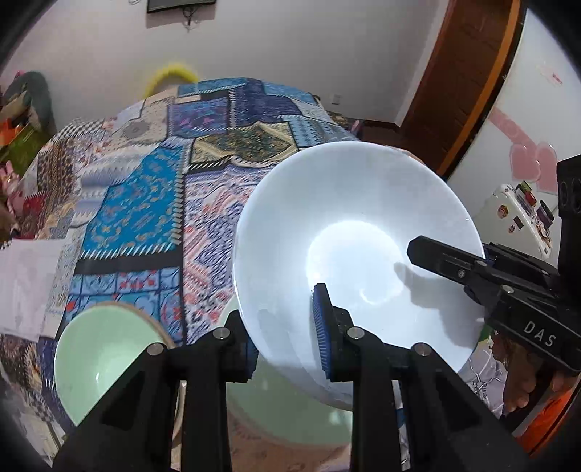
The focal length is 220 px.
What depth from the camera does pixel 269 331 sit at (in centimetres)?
8.4

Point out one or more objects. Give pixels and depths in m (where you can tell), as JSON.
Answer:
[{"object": "green plate", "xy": [290, 410]}, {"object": "small green bowl", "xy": [98, 359]}, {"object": "white bowl", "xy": [348, 232], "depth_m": 0.139}]

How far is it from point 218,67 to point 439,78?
178.4 cm

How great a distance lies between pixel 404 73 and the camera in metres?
1.449

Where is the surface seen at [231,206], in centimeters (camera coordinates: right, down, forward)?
(-8.0, -3.8, 29.2)

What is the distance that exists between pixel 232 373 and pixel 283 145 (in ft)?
1.562

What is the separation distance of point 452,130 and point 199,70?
6.290 feet

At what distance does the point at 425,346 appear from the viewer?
0.201 ft

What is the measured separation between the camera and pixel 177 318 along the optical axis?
20.6 cm

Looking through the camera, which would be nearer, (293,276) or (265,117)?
(293,276)

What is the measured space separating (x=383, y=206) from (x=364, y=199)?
0.014 meters

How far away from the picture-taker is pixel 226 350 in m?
0.069

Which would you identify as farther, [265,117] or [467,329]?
[265,117]

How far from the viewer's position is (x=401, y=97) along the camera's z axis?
1705 millimetres

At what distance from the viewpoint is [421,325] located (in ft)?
0.378

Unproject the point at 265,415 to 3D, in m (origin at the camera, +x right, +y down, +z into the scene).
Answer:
(-0.021, 0.150, 0.139)

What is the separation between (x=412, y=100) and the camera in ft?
5.352

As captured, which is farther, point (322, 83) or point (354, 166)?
point (322, 83)
